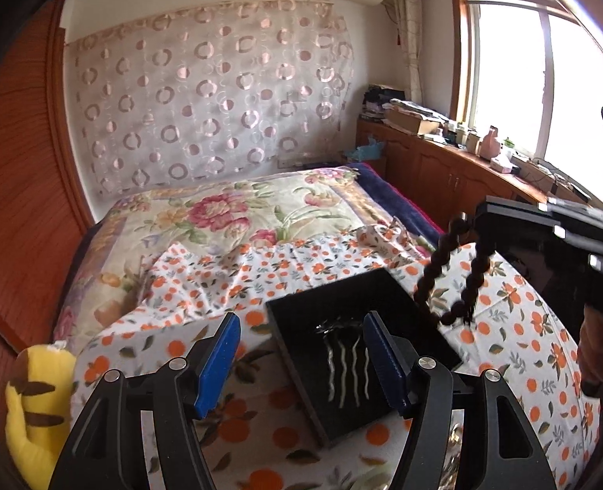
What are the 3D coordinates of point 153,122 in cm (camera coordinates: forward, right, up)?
(139.1, -111.2, 93.7)

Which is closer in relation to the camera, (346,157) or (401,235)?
(401,235)

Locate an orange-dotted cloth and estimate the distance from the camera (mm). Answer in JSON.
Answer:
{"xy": [232, 275], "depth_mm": 644}

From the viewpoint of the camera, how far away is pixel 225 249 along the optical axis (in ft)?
2.559

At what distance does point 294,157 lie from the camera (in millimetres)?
1981

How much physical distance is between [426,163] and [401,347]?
1.641 metres

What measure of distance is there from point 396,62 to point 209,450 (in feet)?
8.258

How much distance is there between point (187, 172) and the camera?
68.28 inches

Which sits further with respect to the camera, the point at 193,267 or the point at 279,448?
the point at 193,267

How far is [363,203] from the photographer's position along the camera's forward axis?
104.6 cm

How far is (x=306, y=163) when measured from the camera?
79.69 inches

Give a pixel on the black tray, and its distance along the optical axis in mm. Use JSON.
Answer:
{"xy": [303, 322], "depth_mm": 222}

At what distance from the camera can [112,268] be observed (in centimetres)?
60.8

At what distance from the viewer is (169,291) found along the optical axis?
1.682ft

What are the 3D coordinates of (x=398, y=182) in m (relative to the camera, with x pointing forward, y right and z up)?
(1.694, 0.741, 0.487)

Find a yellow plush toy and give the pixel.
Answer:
(33, 411)

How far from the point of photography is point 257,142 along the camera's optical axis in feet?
5.964

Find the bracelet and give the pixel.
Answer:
(451, 280)

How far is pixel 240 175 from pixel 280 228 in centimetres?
126.1

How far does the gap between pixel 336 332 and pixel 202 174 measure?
190.4 cm

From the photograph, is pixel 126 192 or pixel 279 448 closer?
pixel 279 448
